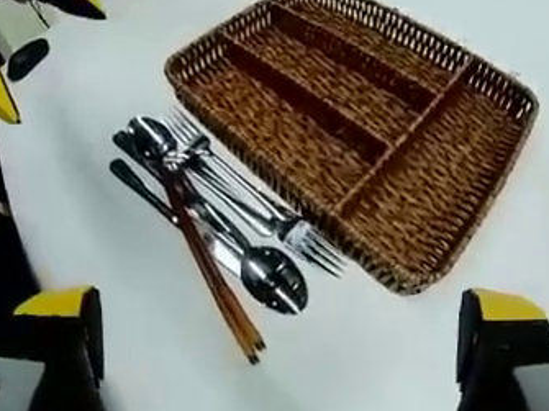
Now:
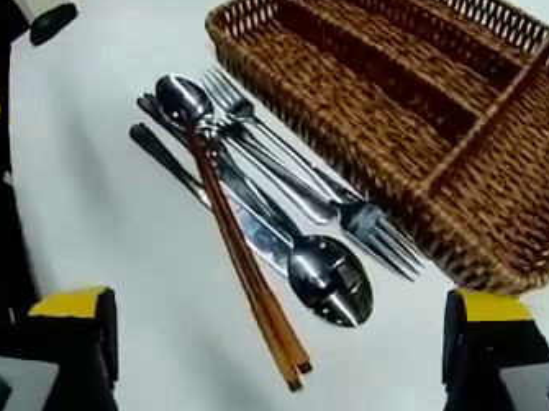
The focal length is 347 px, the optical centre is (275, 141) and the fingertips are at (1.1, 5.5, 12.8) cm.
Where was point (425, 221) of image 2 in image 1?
[341, 233]
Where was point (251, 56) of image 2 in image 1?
[203, 100]
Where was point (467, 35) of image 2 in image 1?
[389, 67]
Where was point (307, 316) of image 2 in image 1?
[259, 307]
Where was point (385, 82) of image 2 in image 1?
[317, 115]
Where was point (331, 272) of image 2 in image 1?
[276, 274]
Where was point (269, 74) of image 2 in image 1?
[216, 117]
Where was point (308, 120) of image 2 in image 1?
[250, 154]
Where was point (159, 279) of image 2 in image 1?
[143, 284]
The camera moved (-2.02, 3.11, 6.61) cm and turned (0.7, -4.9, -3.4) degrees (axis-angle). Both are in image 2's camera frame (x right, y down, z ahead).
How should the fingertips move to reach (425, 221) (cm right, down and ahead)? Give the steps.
Match in image 1: (341, 233)
Lens distortion: too large to triangulate
Estimated depth ~ 18.6 cm
Right of the camera ~ 8.7 cm
Down from the camera ~ 4.7 cm
Offset = (right, down, depth) - fingertips = (8.7, 4.7, 18.6) - (1.1, 5.5, 12.8) = (7.6, -0.8, 5.8) cm
Between the fingers? no
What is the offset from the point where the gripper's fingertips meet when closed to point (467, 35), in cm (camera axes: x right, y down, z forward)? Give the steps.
Match in image 1: (389, 67)
Lens distortion: too large to triangulate
Estimated depth ~ 26.6 cm
Right of the camera ~ 17.2 cm
Down from the camera ~ -9.5 cm
Offset = (right, down, depth) - fingertips = (17.2, -9.5, 26.6) - (1.1, 5.5, 12.8) = (16.1, -15.0, 13.8) cm
Between the fingers? no
